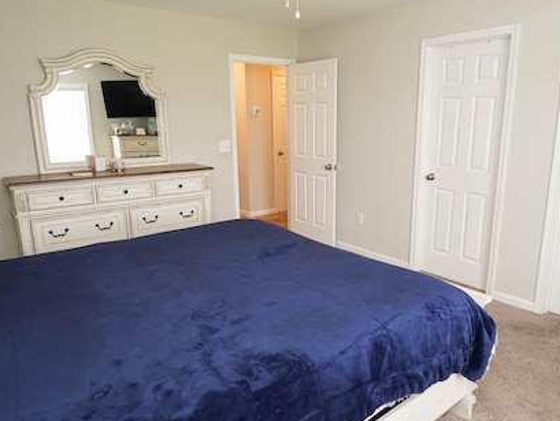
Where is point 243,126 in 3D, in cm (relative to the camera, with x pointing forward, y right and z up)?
(584, -50, 117)

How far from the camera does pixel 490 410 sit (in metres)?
1.98

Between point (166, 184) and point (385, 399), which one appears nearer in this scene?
point (385, 399)

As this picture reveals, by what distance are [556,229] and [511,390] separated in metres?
1.28

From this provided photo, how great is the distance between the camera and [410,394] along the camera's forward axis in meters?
1.54

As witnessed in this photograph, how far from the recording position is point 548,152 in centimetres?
272

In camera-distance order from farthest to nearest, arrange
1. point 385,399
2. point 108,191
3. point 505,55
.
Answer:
point 108,191 → point 505,55 → point 385,399

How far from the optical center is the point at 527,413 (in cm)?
195

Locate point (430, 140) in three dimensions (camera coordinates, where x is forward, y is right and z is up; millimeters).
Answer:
(3504, 1326, 610)

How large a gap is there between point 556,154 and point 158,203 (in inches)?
124

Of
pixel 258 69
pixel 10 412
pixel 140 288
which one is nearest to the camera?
pixel 10 412

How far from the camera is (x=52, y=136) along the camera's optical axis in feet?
11.6

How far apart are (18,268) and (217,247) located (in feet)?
3.24

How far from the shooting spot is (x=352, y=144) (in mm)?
4185

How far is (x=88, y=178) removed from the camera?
3.34m

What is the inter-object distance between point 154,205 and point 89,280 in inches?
67.9

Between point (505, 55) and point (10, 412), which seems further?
point (505, 55)

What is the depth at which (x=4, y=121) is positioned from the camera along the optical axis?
332cm

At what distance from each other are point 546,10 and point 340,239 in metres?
2.77

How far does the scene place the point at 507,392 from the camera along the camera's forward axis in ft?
6.88

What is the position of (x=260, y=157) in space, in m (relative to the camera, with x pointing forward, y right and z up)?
(5.98, -0.26, 0.77)

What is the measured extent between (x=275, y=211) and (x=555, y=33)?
4313mm

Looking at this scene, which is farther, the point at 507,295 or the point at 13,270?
the point at 507,295
